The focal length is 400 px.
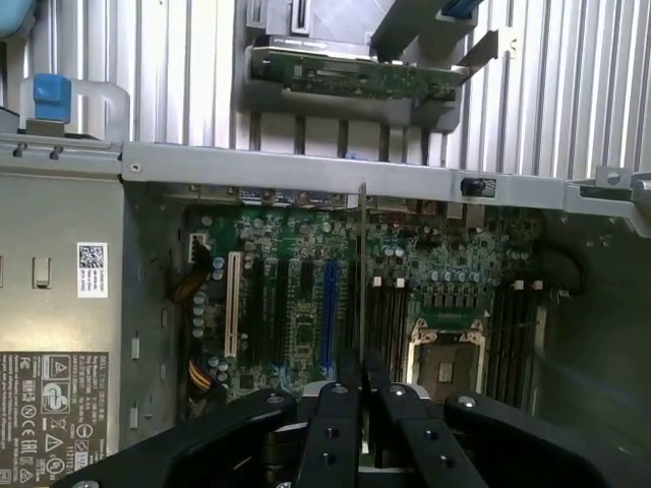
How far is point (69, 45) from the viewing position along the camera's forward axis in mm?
320

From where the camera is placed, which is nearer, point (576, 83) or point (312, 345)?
point (312, 345)

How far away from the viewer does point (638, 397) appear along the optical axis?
0.286 meters

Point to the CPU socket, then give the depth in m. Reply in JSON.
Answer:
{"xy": [448, 355], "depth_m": 0.376}

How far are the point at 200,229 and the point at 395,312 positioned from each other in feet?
0.605

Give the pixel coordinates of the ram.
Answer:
(361, 263)

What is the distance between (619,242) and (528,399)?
0.182 metres

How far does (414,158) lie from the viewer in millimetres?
378

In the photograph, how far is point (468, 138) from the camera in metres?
0.387

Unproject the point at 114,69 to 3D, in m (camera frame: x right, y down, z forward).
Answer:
(-0.174, -0.148, 0.327)

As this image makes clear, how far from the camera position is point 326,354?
1.149 ft

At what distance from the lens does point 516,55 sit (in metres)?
0.390

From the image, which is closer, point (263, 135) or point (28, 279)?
point (28, 279)

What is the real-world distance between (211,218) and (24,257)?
0.164 m

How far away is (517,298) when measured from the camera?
379 mm

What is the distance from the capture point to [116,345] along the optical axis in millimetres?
188

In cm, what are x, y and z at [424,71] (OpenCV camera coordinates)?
(7.3, -12.9, 28.9)

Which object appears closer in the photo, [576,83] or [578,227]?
[578,227]

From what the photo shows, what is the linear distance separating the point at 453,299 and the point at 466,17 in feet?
0.794
